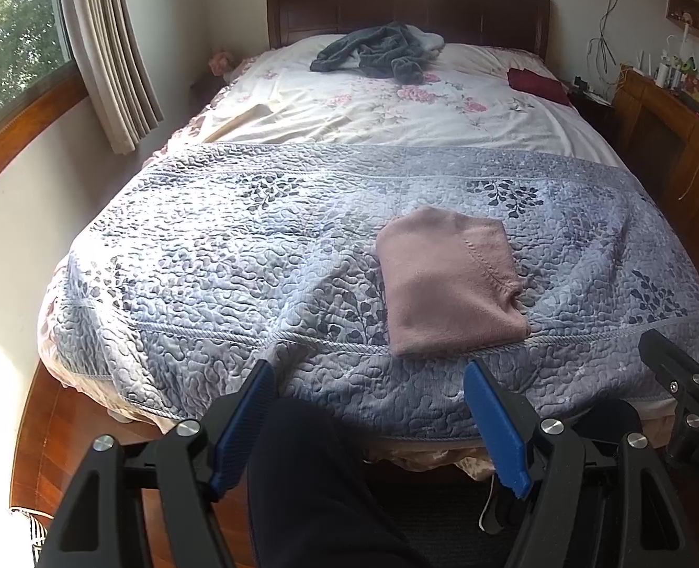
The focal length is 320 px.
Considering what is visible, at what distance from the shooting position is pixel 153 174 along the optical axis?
79.4cm

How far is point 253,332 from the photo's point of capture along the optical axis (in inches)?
20.09

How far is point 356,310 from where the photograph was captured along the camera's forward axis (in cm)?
52.0

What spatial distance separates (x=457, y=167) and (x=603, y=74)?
6.708 feet

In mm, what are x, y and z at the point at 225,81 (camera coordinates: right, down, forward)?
(-814, -1279, 1636)

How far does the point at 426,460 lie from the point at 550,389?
0.238m

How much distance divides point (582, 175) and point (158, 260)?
113.3 cm

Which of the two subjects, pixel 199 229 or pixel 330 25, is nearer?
pixel 199 229

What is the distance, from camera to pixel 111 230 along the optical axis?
0.645m

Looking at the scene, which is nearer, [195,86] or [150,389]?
[150,389]

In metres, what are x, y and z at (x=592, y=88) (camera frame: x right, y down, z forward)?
(1.755, -1.442, 1.508)

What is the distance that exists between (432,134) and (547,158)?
0.374 metres

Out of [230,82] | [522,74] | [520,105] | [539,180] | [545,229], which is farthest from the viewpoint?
[230,82]

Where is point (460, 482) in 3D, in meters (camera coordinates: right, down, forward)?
(0.304, 0.563, 0.739)

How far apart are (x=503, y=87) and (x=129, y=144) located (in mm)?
1745

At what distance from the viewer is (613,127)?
1.567 metres

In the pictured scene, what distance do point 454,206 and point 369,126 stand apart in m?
0.466

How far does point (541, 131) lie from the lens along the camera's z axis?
902mm

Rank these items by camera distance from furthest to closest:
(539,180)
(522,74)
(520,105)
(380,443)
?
(522,74) → (520,105) → (539,180) → (380,443)

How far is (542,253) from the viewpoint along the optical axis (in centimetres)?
56.1

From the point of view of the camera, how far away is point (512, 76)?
1.212 metres

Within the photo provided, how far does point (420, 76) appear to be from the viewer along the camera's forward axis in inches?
45.53

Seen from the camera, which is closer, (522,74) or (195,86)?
(522,74)
